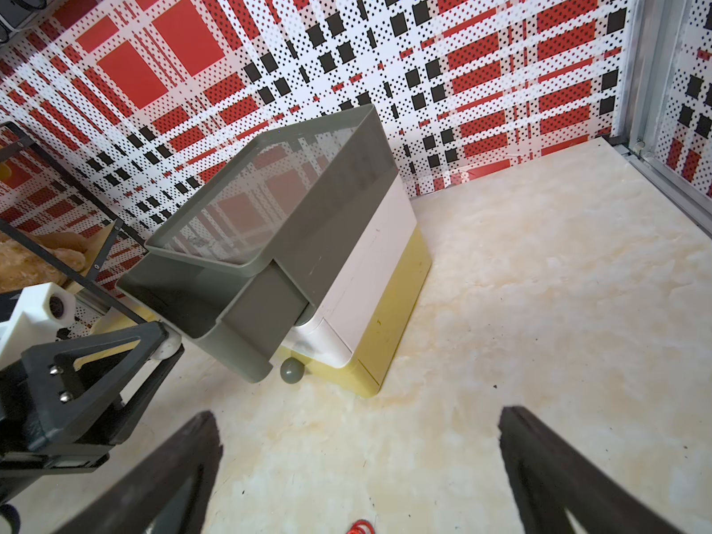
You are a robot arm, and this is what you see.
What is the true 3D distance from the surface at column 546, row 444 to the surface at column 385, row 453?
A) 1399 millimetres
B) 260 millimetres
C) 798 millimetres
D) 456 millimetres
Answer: B
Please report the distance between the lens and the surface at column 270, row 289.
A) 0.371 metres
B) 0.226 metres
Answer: B
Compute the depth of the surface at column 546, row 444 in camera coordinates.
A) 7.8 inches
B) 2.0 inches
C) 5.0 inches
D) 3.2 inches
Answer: D
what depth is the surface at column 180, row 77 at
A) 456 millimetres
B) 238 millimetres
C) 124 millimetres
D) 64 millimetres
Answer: A
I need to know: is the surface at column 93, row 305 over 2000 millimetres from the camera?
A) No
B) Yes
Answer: A
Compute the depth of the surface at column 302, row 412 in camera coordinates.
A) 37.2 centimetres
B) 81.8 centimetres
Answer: A
